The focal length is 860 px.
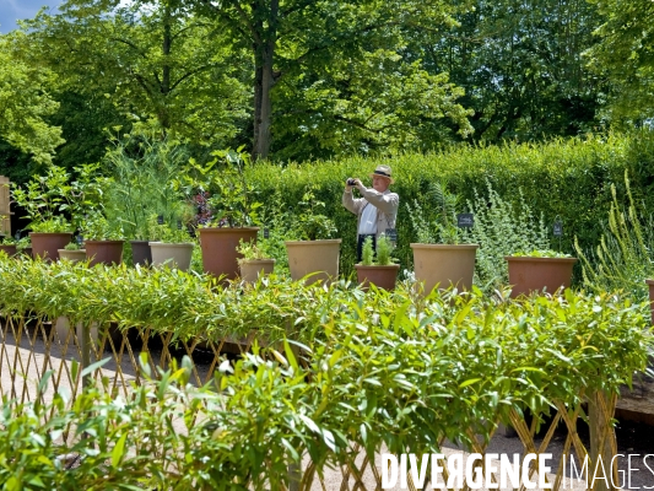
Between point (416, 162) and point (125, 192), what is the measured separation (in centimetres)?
319

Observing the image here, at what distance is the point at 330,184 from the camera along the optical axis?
33.8 feet

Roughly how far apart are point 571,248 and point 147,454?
6945mm

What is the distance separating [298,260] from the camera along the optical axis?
5486mm

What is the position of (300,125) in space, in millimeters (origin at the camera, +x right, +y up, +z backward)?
(-505, 2238, -16129)

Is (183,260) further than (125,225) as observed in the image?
No

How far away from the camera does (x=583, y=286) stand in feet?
23.6

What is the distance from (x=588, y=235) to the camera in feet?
25.7

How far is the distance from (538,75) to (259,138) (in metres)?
9.42

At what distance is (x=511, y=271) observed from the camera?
191 inches

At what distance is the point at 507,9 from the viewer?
68.9 feet

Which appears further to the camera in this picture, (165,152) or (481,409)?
(165,152)

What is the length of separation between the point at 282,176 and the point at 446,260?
21.1ft

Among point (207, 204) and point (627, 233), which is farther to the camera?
point (207, 204)

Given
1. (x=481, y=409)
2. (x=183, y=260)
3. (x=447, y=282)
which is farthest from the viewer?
(x=183, y=260)

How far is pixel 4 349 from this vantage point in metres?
5.11

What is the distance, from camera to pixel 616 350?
2489 mm

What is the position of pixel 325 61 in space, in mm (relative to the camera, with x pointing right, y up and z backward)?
(-21, 3106, -14594)

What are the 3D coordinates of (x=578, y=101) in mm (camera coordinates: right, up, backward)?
(6027, 3455, -20618)

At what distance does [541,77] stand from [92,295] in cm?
1959

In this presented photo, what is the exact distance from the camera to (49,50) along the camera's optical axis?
1649 cm

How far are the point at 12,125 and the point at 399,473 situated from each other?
78.2 ft

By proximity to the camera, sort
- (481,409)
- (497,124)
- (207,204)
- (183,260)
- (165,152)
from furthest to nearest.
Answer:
(497,124)
(165,152)
(207,204)
(183,260)
(481,409)
